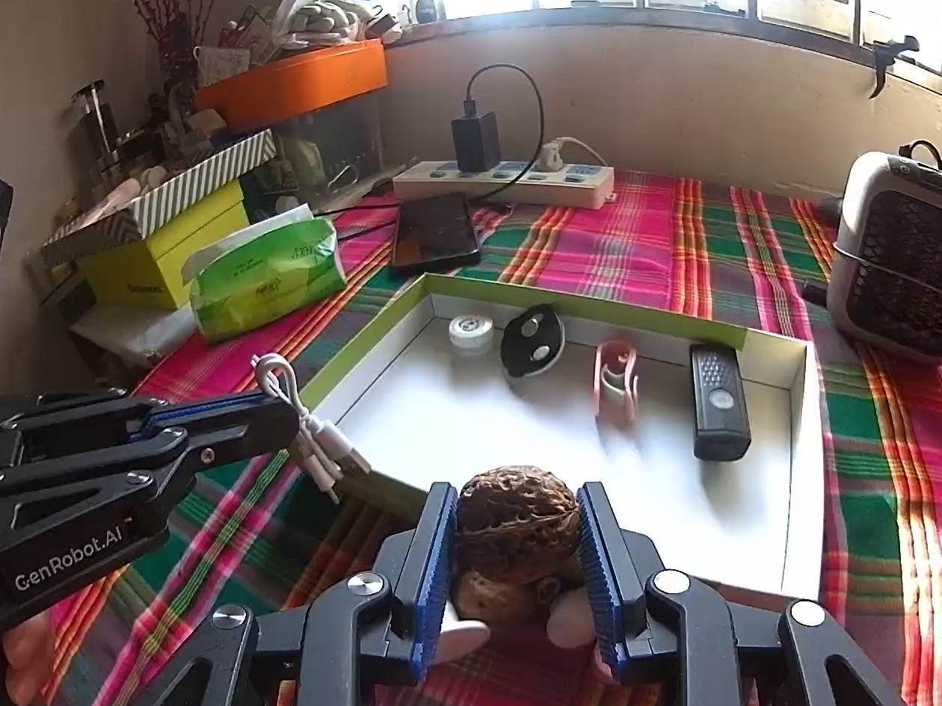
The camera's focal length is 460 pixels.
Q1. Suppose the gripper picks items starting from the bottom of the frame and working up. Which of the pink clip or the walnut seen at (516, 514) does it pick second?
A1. The pink clip

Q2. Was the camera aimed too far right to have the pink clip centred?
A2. No

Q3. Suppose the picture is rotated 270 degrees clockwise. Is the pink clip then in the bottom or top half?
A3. Top

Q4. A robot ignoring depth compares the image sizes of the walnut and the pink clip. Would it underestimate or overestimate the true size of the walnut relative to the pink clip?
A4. Overestimate

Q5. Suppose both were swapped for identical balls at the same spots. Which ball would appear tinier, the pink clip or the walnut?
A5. The pink clip

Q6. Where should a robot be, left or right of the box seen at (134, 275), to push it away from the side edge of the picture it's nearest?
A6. Left

